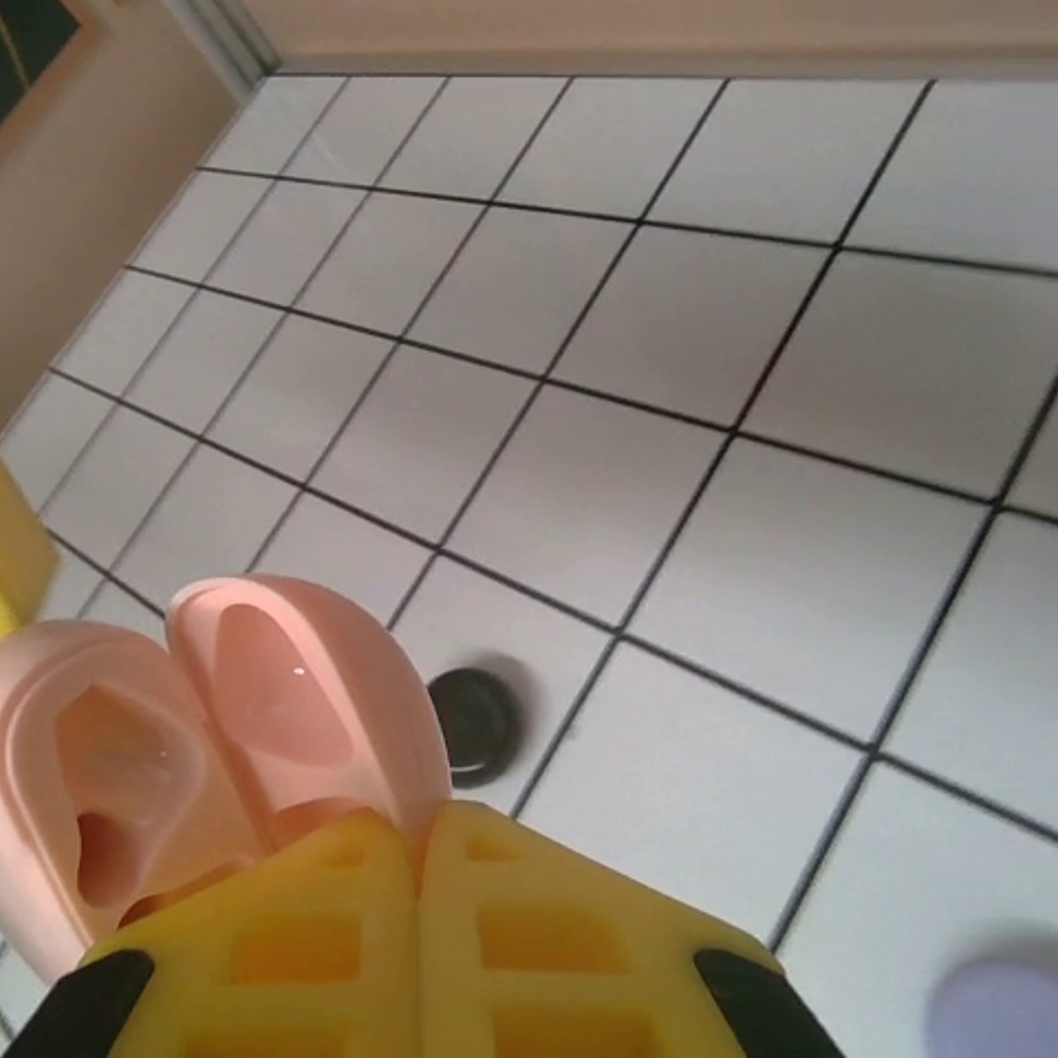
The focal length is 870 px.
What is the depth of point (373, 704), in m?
0.08
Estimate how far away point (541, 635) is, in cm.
36.9
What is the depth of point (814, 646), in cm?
31.5
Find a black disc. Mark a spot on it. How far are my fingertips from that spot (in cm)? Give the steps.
Where the fingertips would meet: at (419, 859), depth ≈ 9.3 cm
Black disc: at (477, 706), depth ≈ 35.0 cm
Ahead = object depth − fingertip depth = 35.0 − 9.3 = 25.7 cm
Right of the fingertips ≈ 2.9 cm
Down from the fingertips ≈ 3.3 cm
Total distance = √(ahead² + right² + down²) = √(25.7² + 2.9² + 3.3²) = 26.1 cm
